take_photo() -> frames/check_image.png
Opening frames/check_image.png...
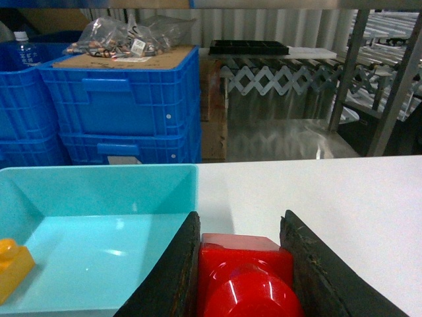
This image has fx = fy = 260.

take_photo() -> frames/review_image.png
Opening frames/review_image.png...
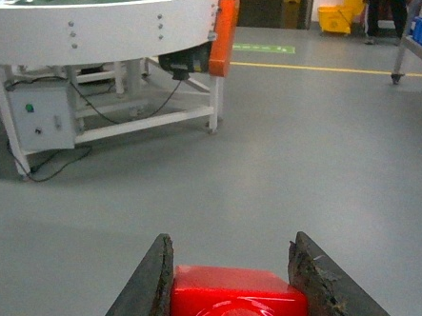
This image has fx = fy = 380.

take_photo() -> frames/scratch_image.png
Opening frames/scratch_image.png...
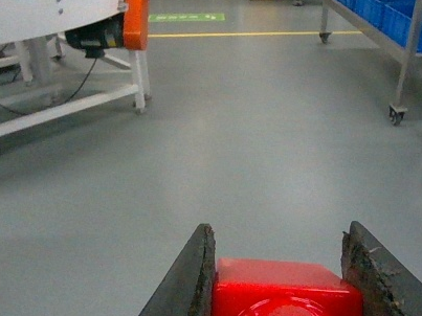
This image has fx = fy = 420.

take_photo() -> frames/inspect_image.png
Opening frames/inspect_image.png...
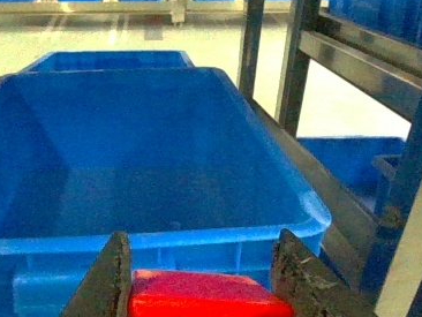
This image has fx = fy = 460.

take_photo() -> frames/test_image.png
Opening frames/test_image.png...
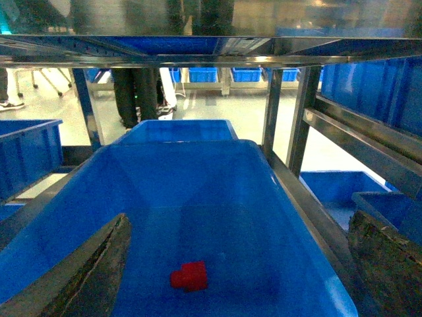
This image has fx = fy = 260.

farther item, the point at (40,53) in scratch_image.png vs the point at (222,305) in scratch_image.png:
the point at (40,53) in scratch_image.png
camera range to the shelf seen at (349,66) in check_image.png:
123.3 centimetres
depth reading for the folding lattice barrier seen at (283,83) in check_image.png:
152.0 centimetres
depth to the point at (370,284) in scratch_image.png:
7.8 centimetres
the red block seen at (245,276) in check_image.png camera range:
7.1 centimetres
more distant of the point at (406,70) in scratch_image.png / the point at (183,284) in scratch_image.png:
the point at (406,70) in scratch_image.png
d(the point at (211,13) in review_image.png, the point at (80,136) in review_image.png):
93.2 centimetres
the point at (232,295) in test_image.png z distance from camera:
41.5 centimetres
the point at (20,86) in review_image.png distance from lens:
172.9 centimetres
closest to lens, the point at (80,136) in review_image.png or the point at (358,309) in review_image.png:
the point at (358,309) in review_image.png
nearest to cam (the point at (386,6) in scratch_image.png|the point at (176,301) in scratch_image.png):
the point at (176,301) in scratch_image.png
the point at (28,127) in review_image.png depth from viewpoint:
177.8 centimetres
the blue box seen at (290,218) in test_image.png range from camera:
32.3 centimetres
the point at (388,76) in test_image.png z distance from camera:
61.4 centimetres
